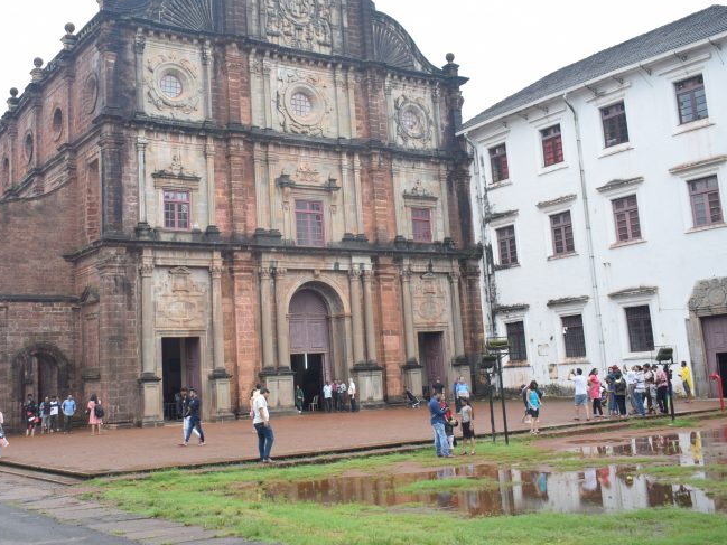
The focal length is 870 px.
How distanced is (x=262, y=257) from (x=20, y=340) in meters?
9.05

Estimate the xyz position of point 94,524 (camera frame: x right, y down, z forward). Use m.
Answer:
(-3.52, 3.30, 11.40)

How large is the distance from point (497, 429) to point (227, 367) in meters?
12.1

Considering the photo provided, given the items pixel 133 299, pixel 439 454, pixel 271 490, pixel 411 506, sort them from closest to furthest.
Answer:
pixel 411 506, pixel 271 490, pixel 439 454, pixel 133 299

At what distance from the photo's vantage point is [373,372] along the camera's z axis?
112 feet

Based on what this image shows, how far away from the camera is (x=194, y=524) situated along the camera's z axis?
431 inches

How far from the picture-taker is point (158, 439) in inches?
944

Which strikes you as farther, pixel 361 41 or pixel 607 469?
pixel 361 41

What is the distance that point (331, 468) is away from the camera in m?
16.3

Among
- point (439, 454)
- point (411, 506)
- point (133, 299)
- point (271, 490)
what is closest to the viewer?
point (411, 506)

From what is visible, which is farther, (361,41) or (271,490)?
(361,41)

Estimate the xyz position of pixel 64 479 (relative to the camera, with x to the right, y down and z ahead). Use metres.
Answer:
(-5.67, 3.93, 16.41)

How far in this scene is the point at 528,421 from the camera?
23.0 meters

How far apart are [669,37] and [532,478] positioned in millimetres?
22393

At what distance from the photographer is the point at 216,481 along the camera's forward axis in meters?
14.9

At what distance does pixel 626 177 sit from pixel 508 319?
798 centimetres

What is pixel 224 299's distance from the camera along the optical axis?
103 feet

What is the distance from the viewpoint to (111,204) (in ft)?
96.3

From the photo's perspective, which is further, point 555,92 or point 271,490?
point 555,92

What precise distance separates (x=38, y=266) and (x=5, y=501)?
1817 centimetres

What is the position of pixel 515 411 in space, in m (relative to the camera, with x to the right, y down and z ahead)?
(4.91, 4.49, 29.10)

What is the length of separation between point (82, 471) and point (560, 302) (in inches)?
840

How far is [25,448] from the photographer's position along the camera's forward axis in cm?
2337
